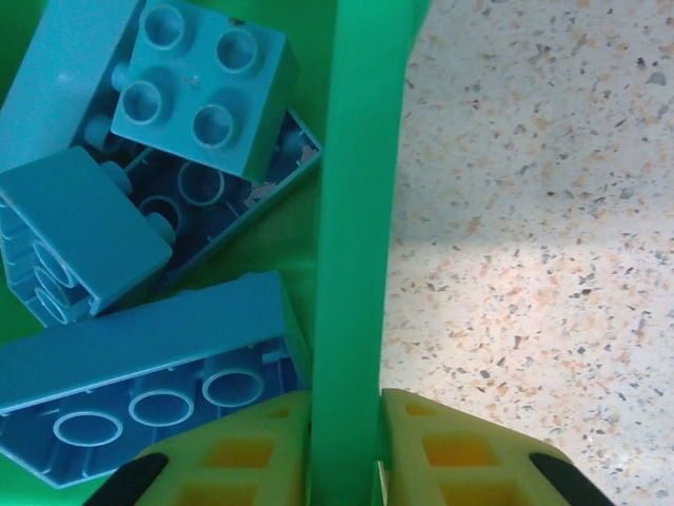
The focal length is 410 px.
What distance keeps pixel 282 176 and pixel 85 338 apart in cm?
6.8

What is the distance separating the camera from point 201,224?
0.127 m

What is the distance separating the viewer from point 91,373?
88 mm

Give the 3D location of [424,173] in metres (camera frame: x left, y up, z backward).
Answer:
(-0.028, 0.027, -0.134)

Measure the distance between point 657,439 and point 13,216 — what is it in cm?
20.4

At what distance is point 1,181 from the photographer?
8.6 centimetres

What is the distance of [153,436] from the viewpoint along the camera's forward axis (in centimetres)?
10.2

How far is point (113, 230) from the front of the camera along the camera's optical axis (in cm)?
9.5

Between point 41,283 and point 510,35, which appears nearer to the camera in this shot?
point 41,283

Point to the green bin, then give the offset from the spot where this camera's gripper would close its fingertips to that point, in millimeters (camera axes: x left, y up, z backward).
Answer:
(358, 158), offset (-2, 49, 33)

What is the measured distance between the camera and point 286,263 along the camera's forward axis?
0.444 feet

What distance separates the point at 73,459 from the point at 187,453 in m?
0.065

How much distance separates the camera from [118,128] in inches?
3.69

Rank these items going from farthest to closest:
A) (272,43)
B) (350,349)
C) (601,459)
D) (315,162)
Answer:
(601,459)
(315,162)
(272,43)
(350,349)

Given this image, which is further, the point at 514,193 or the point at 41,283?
the point at 514,193

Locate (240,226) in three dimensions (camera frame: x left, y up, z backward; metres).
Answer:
(0.029, 0.009, -0.124)

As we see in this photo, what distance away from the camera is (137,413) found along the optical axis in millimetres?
94
